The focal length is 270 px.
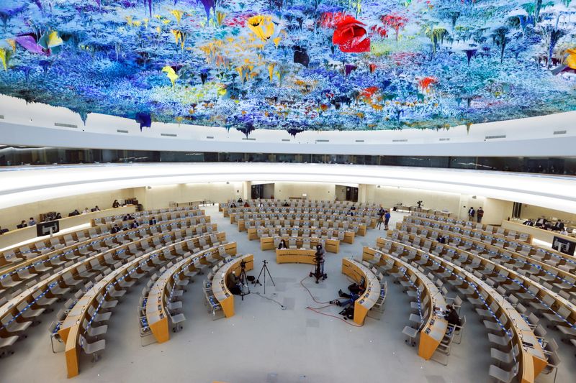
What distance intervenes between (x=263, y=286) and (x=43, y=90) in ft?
39.0

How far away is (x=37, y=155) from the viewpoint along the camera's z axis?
41.1 feet

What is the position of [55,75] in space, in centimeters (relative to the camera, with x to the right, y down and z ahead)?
(-811, -404, 923)

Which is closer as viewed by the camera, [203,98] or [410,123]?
[203,98]

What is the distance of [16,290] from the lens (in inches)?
367

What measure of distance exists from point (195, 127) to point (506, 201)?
81.0 feet

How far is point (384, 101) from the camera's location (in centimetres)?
1312

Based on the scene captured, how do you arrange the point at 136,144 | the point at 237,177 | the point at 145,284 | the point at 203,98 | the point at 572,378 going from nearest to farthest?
the point at 572,378 < the point at 145,284 < the point at 203,98 < the point at 136,144 < the point at 237,177

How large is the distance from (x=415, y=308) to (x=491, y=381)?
2920 mm

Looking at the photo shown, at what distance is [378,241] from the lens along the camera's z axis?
1427 centimetres

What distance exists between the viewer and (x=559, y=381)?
6.12m

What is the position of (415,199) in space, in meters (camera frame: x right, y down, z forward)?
(11.74, 0.73, 24.52)

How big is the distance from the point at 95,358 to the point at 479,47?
12749mm

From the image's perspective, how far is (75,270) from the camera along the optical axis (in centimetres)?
990

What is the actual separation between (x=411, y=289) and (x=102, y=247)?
1408 centimetres

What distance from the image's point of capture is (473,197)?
20656 millimetres

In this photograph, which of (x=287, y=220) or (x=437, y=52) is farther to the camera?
(x=287, y=220)

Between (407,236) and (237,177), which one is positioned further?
(237,177)

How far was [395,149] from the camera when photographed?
2111cm

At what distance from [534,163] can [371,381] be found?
49.8 feet

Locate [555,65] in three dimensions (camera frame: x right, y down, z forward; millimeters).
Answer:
(7684, -3620, 7621)

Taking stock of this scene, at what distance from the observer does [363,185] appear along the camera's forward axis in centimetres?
2550

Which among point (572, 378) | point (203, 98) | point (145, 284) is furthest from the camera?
point (203, 98)
